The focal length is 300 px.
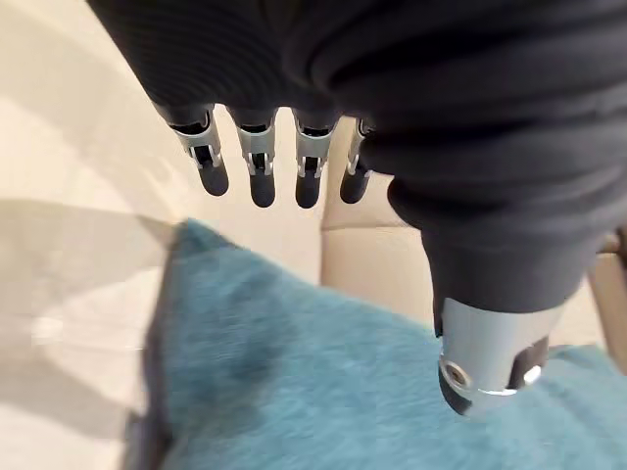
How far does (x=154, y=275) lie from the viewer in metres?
0.184

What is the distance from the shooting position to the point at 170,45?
69 millimetres

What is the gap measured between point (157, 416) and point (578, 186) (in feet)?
0.705

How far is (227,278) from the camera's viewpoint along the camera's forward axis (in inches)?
8.12

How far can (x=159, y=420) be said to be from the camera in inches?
6.81

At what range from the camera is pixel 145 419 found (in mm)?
168

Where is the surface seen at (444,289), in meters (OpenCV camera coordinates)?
(0.032, 0.012, 0.078)

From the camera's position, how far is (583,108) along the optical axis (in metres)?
0.045

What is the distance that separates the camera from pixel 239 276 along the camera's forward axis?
209 mm

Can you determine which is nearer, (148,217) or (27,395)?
(27,395)

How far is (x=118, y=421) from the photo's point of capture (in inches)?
6.14

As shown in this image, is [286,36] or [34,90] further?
[34,90]

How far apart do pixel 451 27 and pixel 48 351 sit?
0.610 feet

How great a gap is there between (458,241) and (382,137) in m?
0.027

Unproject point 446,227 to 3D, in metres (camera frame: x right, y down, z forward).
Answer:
(0.026, -0.003, 0.062)

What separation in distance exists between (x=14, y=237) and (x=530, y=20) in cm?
18.5

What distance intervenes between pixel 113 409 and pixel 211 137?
0.485ft

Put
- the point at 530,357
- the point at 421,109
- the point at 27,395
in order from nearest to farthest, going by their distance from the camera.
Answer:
the point at 421,109, the point at 530,357, the point at 27,395

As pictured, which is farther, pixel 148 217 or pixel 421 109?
pixel 148 217

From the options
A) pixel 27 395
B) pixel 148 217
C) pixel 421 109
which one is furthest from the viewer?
pixel 148 217

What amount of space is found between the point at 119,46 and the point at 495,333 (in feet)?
0.389

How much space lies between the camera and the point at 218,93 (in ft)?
0.282

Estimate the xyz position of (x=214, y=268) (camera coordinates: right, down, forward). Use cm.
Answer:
(-7.5, 1.7, 20.6)
